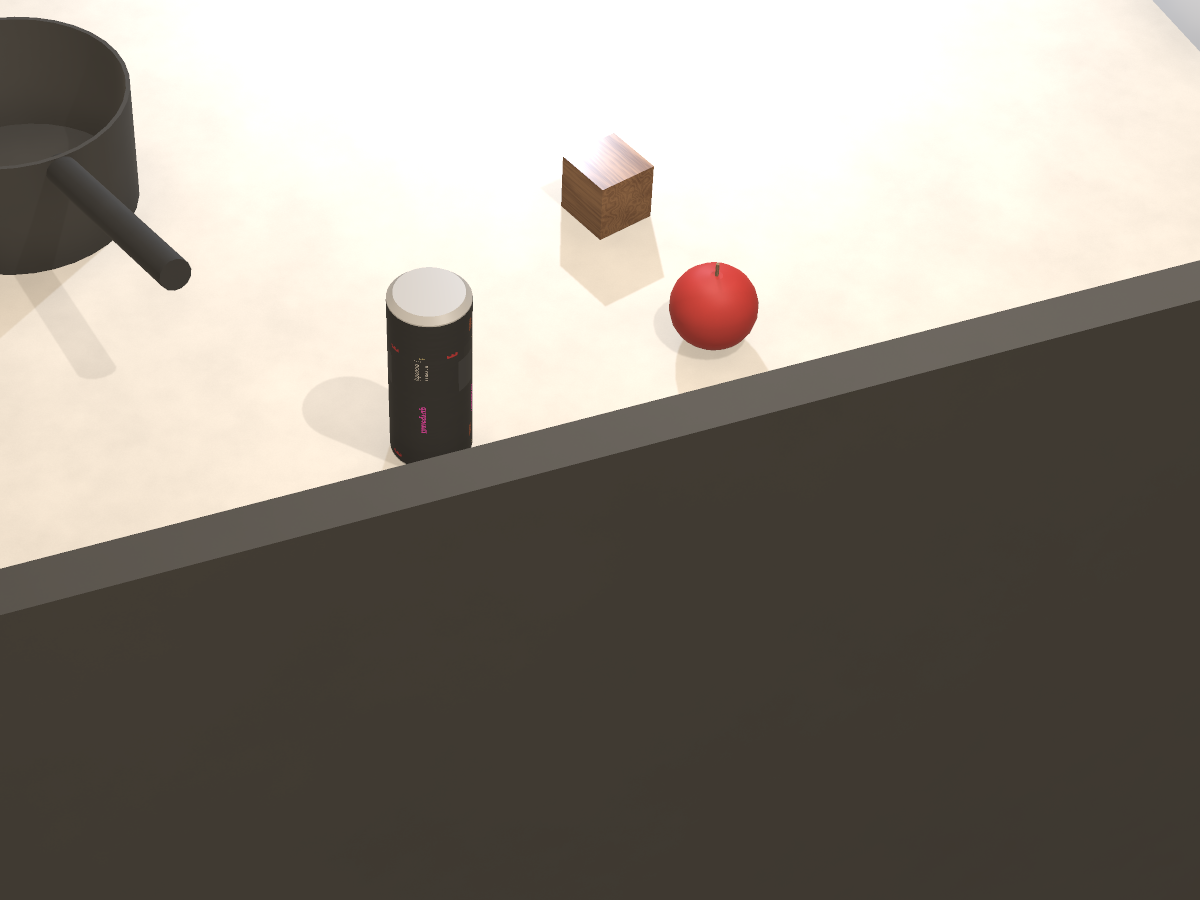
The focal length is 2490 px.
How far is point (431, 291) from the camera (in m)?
1.515
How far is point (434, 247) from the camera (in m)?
1.747
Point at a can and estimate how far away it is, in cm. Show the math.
Position in the image: (429, 363)
Edge pixels: (388, 365), (472, 365)
Size in pixels = 472 - 388 = 84 px
Real size ~ 5.2 cm
Depth = focal length * real size / size in pixels = 2490 * 5.2 / 84 = 154.1 cm
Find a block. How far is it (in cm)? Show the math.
Position in the image: (607, 186)
Edge pixels: (563, 206), (651, 164)
Size in pixels = sqrt((651 - 563)**2 + (206 - 164)**2) = 98 px
Real size ~ 7.3 cm
Depth = focal length * real size / size in pixels = 2490 * 7.3 / 98 = 185.5 cm
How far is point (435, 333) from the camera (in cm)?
150.5
